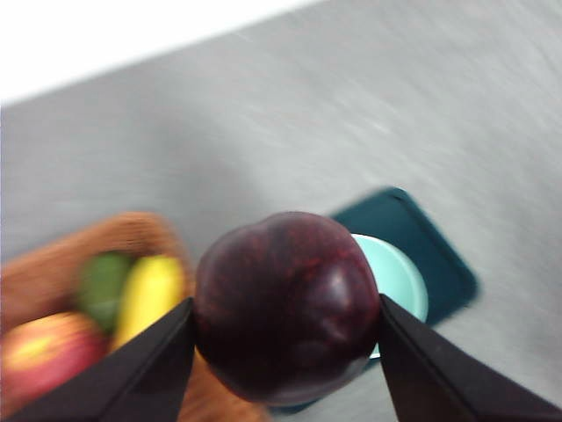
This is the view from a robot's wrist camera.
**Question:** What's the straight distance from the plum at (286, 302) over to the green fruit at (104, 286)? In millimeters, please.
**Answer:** Around 320 mm.

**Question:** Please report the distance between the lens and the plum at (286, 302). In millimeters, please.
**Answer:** Somewhere near 98 mm.

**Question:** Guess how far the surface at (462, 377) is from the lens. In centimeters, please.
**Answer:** Around 7.7 cm.

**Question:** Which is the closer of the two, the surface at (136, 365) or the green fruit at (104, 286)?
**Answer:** The nearer one is the surface at (136, 365).

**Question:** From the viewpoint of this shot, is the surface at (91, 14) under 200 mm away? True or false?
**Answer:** False

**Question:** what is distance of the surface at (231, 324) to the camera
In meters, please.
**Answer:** Approximately 0.101 m.

